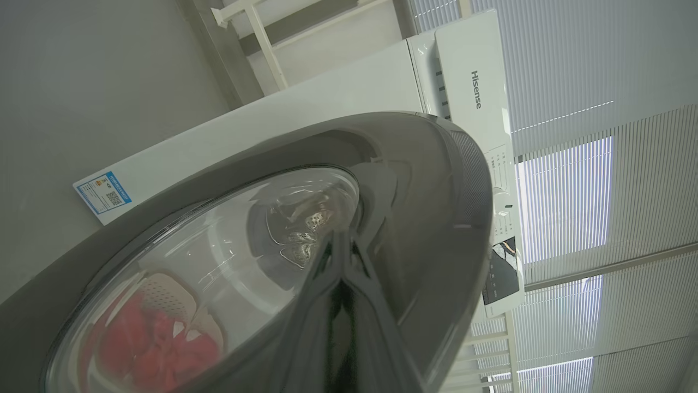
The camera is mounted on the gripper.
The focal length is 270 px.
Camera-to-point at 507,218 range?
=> 48.3 cm
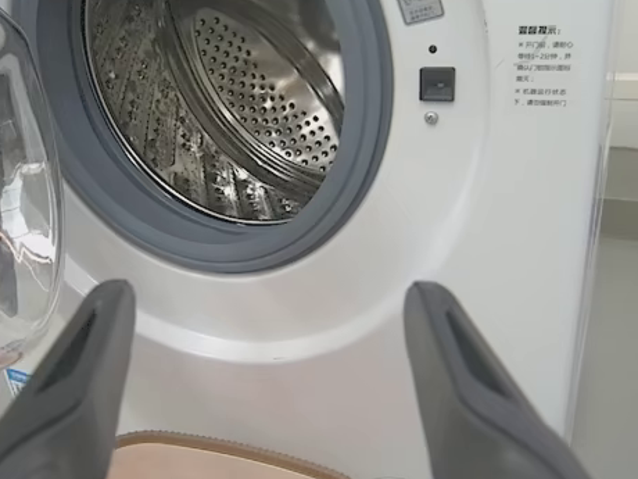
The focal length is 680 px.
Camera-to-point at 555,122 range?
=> 41.9 cm
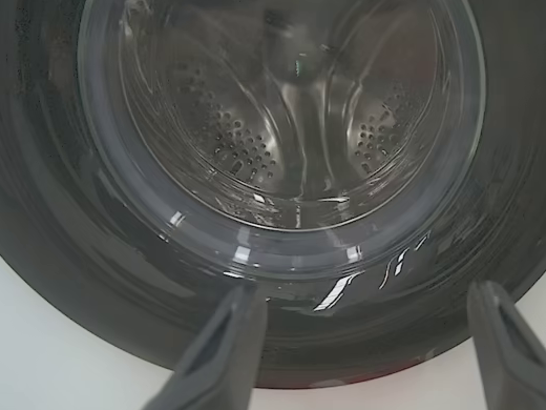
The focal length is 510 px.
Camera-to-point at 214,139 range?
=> 46.7 cm
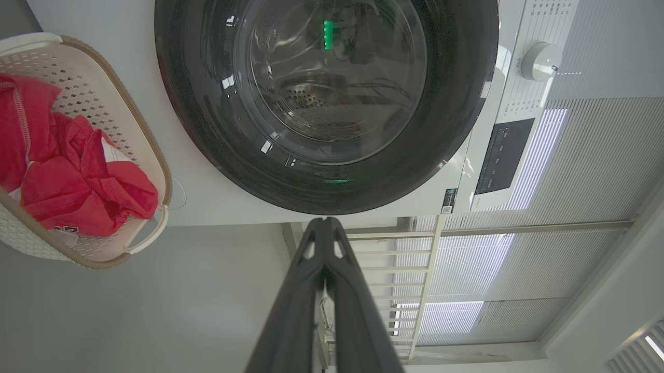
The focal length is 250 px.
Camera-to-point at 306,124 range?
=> 47.8 cm
